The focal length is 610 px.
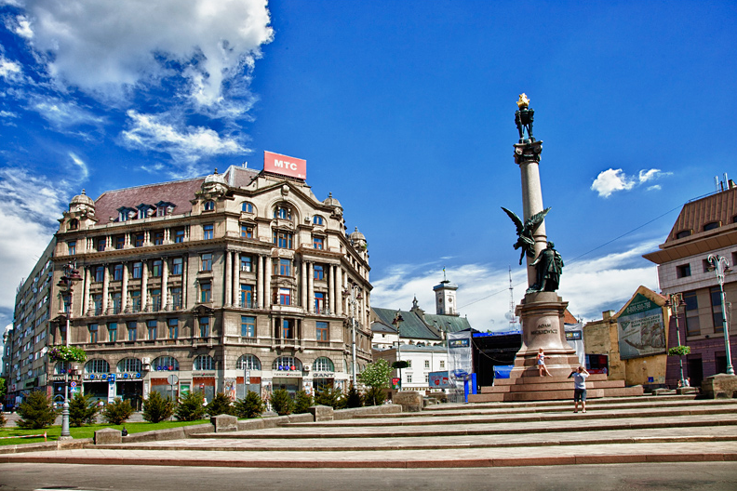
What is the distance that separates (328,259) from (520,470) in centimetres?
5578

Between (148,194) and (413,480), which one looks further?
(148,194)

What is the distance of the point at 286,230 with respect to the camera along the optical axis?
65.3 meters

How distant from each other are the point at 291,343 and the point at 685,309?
38.9 metres

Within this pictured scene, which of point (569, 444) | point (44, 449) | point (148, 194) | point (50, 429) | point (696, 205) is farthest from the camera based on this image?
point (148, 194)

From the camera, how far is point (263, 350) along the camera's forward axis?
60.6 metres

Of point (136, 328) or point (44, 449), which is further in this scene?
point (136, 328)

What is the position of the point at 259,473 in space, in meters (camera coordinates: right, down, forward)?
(-2.46, 5.13, 13.67)

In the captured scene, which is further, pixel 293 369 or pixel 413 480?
pixel 293 369

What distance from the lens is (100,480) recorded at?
13168 millimetres

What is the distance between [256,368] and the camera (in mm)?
60163

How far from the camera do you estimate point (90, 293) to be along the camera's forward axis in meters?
65.2

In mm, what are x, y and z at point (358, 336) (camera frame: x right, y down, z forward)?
(-1222, 11274, 75681)

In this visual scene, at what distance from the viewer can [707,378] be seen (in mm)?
25319

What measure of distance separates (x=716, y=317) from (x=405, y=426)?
45.3 metres

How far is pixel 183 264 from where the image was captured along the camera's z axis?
62.6m

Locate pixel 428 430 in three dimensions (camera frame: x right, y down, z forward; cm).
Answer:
(193, 595, 1962)

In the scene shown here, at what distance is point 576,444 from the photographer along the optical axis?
14903 millimetres

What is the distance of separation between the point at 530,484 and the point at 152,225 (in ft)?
197

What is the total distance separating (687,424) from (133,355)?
55.0 m

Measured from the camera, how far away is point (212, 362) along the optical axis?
193 ft

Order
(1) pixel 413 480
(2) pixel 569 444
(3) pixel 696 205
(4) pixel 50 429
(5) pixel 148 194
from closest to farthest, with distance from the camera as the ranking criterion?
(1) pixel 413 480
(2) pixel 569 444
(4) pixel 50 429
(3) pixel 696 205
(5) pixel 148 194

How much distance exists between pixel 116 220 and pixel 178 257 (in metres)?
10.1
